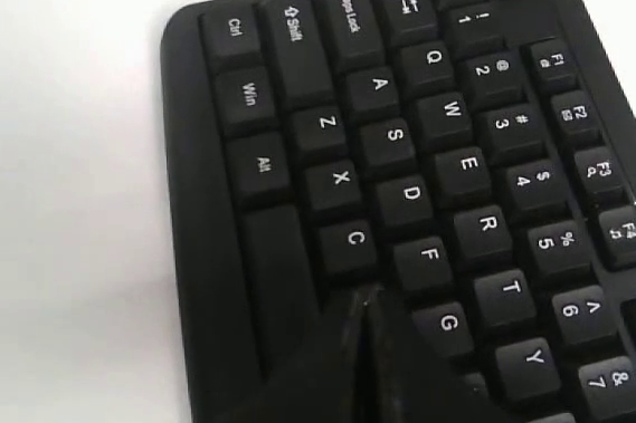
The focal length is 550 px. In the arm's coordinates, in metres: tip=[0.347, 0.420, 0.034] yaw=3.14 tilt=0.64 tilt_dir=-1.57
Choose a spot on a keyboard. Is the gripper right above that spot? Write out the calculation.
Keyboard: at (410, 126)
Where the gripper would land: (361, 360)
Gap right in the image ≈ 0.015 m
Gap up in the image ≈ 0.069 m
Image right, in the arm's axes = (cos(yaw), sin(yaw)) = (cos(3.14), sin(3.14)) = (-1.000, 0.002)
Image up, in the arm's axes = (-sin(yaw), cos(yaw)) = (-0.002, -1.000)
Move = gap right · image right + gap up · image up = 0.015 · (-1.000, 0.002) + 0.069 · (-0.002, -1.000) = (-0.015, -0.069) m
New position = tip + move = (0.347, 0.420) + (-0.015, -0.069) = (0.332, 0.351) m
Distance to move = √((-0.015)² + (-0.069)²) = 0.071 m
Lined up (within 0.02 m)? 0.071 ≥ 0.02, so no
